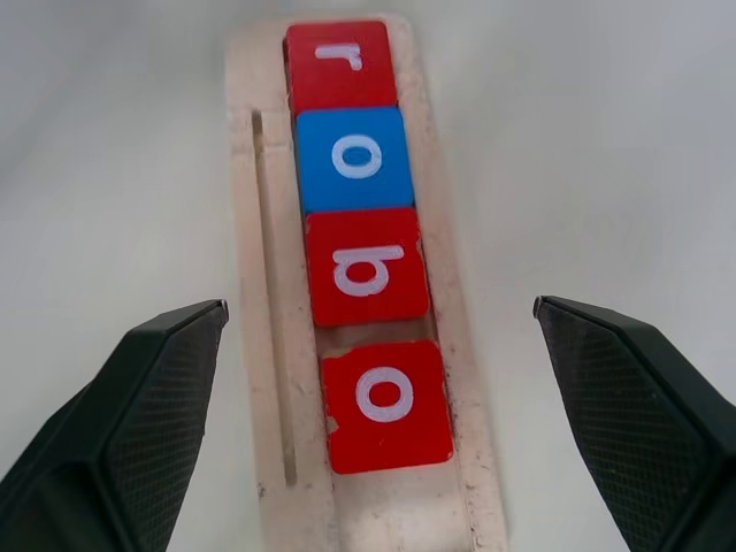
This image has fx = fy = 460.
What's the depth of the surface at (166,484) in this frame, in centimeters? approximately 7.0 cm
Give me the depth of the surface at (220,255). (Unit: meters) approximately 0.135 m
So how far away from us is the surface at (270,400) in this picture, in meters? approximately 0.118 m
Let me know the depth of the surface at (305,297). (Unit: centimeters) approximately 12.5 cm
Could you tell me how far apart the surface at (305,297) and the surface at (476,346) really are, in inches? approximately 2.0 in
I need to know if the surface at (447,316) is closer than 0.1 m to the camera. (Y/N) N
